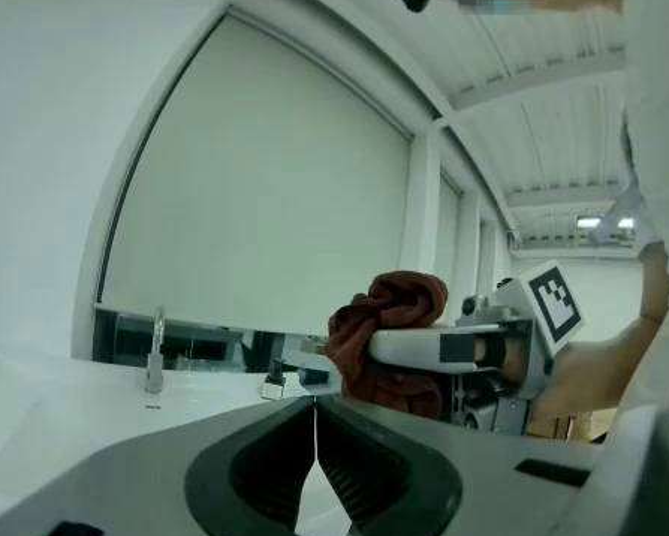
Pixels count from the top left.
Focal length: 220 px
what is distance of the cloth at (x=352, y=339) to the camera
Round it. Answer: 6 in
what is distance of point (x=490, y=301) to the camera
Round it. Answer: 8 in
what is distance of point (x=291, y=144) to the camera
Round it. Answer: 41 in
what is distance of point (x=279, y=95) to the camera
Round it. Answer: 40 in
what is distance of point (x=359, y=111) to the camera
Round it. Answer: 54 in
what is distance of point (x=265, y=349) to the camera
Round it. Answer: 42 in
